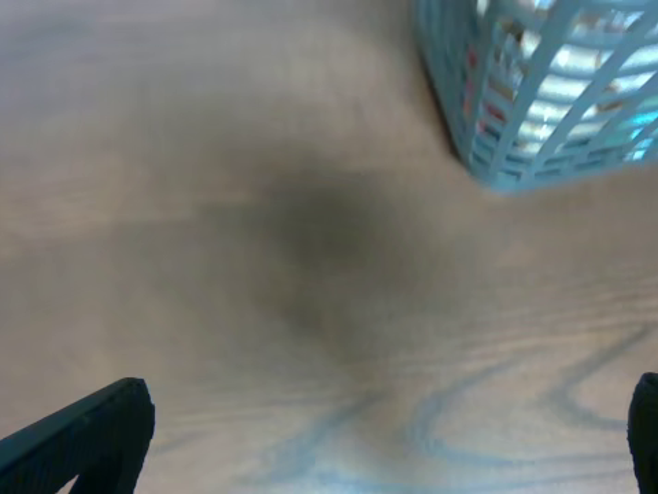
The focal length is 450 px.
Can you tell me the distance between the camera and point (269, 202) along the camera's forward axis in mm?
402

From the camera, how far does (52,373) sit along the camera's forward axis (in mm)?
367

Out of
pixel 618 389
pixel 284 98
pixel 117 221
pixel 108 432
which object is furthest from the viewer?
pixel 284 98

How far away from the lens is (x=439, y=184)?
393mm

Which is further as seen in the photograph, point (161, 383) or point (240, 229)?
point (240, 229)

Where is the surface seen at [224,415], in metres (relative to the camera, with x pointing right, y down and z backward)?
(-0.079, 0.128, -0.344)

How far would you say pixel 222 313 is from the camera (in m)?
0.371

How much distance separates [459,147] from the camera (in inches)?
14.44

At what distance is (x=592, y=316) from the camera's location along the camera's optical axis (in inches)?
13.43

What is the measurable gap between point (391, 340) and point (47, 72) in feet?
1.450

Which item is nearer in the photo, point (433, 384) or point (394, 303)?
point (433, 384)

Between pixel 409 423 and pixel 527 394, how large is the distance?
9.3cm

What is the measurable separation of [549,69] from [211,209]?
0.293 meters

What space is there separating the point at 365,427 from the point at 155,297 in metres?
0.201

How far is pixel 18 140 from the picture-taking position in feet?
1.474

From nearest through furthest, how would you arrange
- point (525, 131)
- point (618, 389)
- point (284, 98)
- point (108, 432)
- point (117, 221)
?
point (108, 432) < point (525, 131) < point (618, 389) < point (117, 221) < point (284, 98)

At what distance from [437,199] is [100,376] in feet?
1.025

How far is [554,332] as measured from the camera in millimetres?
340

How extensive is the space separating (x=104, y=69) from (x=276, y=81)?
0.590ft

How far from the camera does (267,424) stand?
1.110ft

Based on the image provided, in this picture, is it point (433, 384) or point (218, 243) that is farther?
point (218, 243)

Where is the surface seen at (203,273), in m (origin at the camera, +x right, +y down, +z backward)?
(-0.105, 0.023, -0.384)

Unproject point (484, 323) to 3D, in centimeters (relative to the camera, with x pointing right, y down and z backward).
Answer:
(12.5, 6.1, -34.8)
